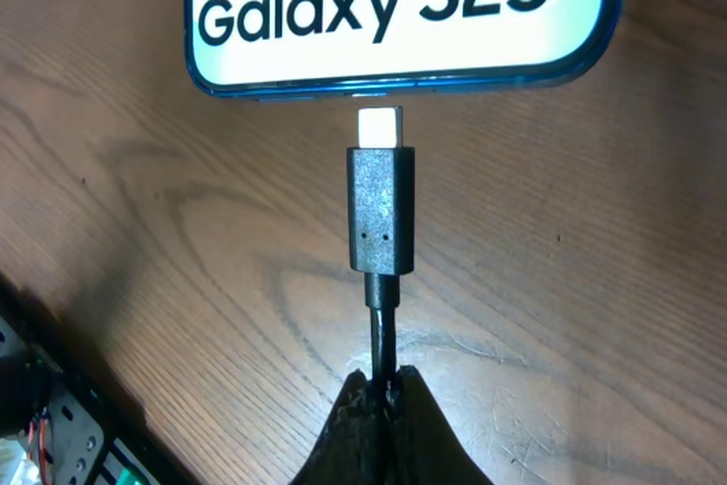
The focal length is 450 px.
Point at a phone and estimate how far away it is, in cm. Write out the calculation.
Position in the image: (273, 48)
Endpoints: (185, 49), (604, 49)
Span in pixels = 604 - 185 = 419 px
Actual span: about 8.0 cm
Depth = focal length * actual span / span in pixels = 450 * 8.0 / 419 = 8.6 cm
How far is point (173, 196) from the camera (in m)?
0.36
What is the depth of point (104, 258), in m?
0.39
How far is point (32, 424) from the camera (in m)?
0.35
